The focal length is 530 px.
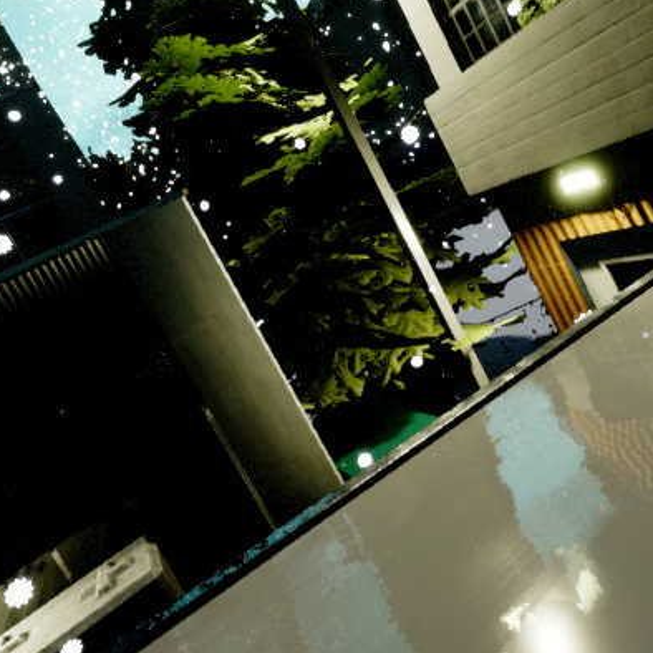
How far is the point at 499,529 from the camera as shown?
1080mm

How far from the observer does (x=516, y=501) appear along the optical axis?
3.73ft

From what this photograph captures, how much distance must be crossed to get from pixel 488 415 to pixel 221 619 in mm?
859

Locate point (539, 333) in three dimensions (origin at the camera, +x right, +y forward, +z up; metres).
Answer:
(4.40, 11.07, -0.11)

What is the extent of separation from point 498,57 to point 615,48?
139cm

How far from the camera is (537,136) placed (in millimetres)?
6092

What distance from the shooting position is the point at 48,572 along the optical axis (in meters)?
5.75

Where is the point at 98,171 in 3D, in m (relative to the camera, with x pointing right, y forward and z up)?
(-11.40, 25.85, 7.82)

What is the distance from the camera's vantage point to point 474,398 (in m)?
1.63

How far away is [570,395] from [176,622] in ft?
3.68

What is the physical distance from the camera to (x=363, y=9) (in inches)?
1154

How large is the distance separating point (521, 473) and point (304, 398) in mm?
6702

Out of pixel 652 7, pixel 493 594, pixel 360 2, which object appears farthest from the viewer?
pixel 360 2

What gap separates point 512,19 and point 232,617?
671 centimetres

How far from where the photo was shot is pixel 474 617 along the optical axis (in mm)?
912

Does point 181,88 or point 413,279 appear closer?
point 181,88

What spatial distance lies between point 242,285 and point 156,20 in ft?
14.4

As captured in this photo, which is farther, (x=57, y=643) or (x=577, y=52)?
(x=577, y=52)

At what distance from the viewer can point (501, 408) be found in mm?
1547

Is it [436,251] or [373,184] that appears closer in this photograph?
[373,184]

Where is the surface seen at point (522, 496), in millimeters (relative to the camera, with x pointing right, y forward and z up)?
(409, 1142, -348)

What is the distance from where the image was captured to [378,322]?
865 cm

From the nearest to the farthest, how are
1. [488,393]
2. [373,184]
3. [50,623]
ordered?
[488,393] → [50,623] → [373,184]
